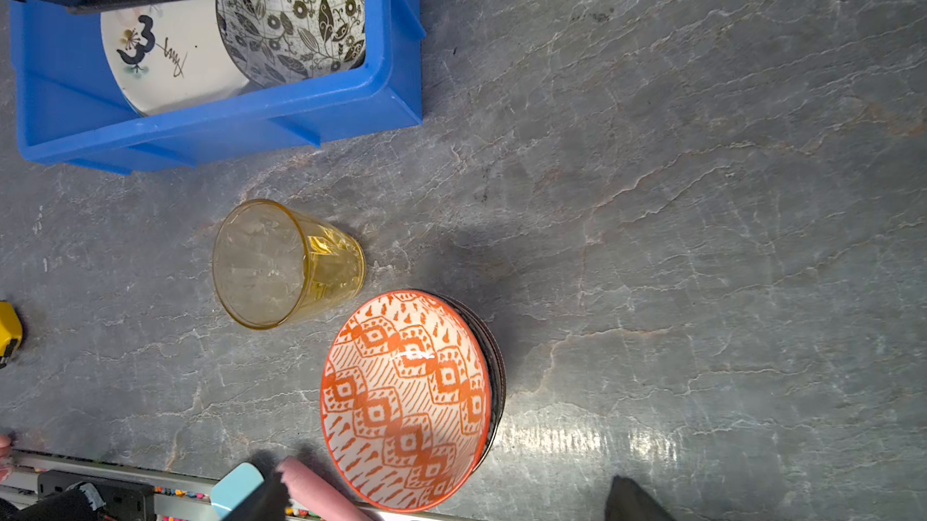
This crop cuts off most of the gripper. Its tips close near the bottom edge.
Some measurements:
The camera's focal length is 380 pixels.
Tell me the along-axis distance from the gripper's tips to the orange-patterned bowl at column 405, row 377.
15.4 centimetres.
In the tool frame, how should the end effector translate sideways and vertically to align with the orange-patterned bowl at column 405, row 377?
2.7 centimetres left, then 9.1 centimetres down.
